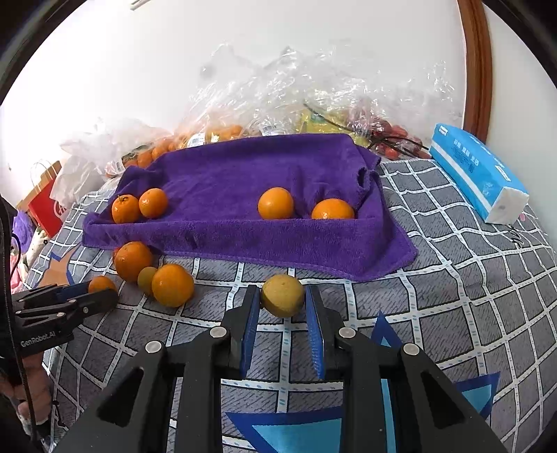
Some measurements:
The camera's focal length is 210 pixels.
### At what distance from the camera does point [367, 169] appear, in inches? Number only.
6.7

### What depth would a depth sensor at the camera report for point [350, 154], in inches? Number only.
8.5

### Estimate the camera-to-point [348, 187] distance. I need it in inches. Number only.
7.0

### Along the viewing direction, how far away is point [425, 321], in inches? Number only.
4.3

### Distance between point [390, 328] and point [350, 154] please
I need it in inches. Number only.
7.1

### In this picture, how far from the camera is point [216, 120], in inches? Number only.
14.7

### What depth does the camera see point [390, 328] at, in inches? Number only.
4.5

